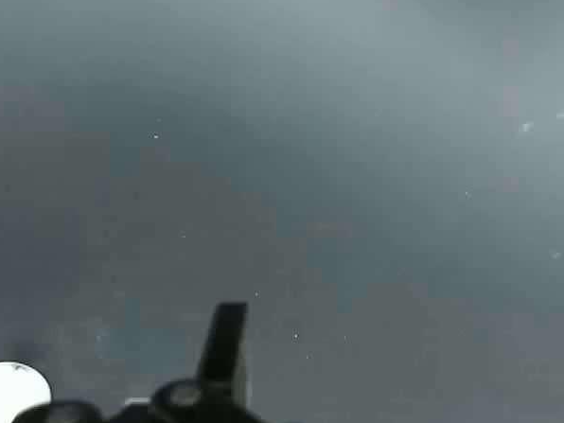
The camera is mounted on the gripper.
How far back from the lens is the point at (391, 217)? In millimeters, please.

604 millimeters.

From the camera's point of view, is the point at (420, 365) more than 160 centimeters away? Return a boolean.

False

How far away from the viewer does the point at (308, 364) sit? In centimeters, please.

63.8 centimeters.

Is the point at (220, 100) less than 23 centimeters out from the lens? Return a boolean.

False

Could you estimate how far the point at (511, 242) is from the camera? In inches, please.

24.9 inches.

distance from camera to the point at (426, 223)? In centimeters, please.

61.1 centimeters.

